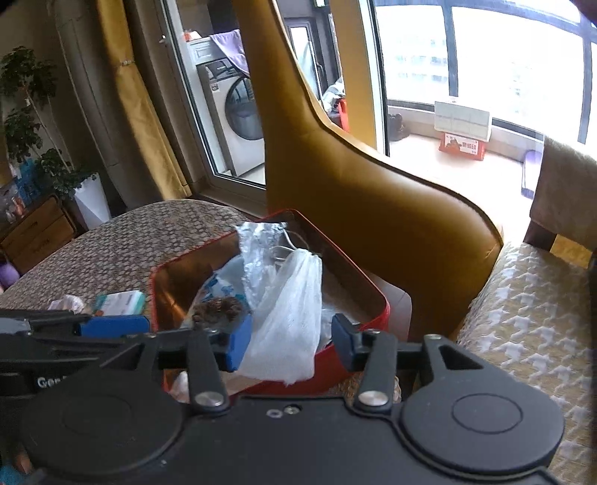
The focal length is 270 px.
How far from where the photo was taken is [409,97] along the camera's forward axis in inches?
73.08

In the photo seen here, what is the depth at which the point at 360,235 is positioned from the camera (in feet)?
1.826

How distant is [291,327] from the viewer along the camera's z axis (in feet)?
0.537

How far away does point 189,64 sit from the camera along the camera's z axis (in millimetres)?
1208

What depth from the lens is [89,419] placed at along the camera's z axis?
4.0 cm

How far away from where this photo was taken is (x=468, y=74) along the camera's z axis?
1.400 m

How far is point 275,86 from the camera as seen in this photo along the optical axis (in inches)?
22.13

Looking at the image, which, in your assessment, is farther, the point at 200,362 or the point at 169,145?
the point at 169,145

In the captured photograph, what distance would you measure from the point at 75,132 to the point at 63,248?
133.4cm

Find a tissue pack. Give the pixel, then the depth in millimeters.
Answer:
[119,302], 308 millimeters

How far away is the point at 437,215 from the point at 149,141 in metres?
1.510

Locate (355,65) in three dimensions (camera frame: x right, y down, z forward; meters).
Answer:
(0.169, -0.512, 0.613)

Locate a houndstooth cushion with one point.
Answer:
(530, 317)

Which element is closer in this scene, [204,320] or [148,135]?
[204,320]

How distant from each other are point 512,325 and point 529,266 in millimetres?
120

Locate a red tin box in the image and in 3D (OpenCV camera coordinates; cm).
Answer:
(377, 298), at (6.3, 3.3, 20.1)

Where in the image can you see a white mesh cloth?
[291, 317]

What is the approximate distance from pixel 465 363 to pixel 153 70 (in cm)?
168.2

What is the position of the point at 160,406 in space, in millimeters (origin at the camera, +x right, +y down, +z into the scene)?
(-30, 34, 50)

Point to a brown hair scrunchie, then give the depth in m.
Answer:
[216, 309], 0.234 m

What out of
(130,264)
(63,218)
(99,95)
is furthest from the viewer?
(63,218)

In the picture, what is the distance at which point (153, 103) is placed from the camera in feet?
4.225
